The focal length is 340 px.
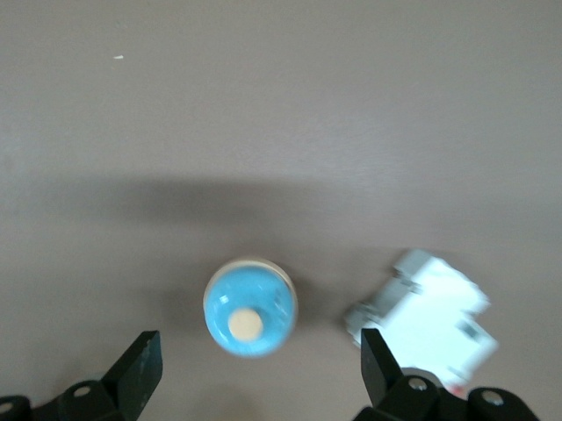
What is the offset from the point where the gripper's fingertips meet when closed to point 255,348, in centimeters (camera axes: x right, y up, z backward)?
(-0.6, -2.5, -4.6)

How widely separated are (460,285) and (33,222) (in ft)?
0.958

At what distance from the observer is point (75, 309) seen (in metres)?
0.245

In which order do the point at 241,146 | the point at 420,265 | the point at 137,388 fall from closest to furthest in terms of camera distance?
1. the point at 137,388
2. the point at 420,265
3. the point at 241,146

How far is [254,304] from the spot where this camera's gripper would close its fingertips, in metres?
0.045

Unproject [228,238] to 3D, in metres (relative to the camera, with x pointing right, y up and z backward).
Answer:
(-0.038, -0.019, -0.242)

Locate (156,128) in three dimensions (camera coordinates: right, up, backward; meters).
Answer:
(-0.088, 0.058, -0.235)

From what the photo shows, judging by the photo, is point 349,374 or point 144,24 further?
point 349,374

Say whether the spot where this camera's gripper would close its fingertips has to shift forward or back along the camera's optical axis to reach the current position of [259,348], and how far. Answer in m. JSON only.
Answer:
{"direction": "forward", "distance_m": 0.046}

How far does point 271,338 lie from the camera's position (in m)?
0.210

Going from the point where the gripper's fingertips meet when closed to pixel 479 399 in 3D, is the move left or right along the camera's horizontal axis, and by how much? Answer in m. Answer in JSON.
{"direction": "right", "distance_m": 0.066}

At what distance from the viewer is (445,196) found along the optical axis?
240 millimetres

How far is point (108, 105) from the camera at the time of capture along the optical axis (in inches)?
9.18

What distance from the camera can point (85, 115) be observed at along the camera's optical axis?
0.767 ft

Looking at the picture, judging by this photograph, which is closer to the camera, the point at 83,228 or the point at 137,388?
the point at 137,388

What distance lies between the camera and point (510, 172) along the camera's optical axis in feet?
0.781

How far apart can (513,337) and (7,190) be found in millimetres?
380

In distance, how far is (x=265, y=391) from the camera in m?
0.251

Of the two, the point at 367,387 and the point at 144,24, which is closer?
the point at 367,387

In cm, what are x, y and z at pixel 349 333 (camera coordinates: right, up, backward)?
(4.8, -8.9, -24.8)

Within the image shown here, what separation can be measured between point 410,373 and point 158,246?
18.8cm

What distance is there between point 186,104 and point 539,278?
0.281m

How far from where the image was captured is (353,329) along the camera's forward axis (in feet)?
0.735

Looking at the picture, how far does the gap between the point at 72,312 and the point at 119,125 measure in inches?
5.50

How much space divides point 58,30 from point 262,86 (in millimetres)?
144

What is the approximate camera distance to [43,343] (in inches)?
9.73

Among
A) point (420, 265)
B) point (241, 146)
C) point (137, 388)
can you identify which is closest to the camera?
point (137, 388)
